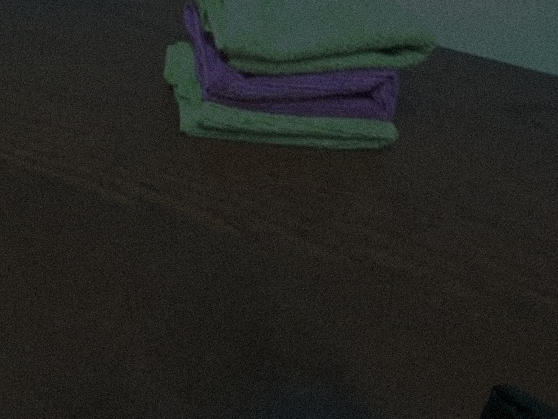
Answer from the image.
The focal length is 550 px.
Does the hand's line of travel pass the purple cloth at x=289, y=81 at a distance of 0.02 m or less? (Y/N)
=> N
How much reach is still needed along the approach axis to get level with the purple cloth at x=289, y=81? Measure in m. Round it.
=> Around 0.30 m
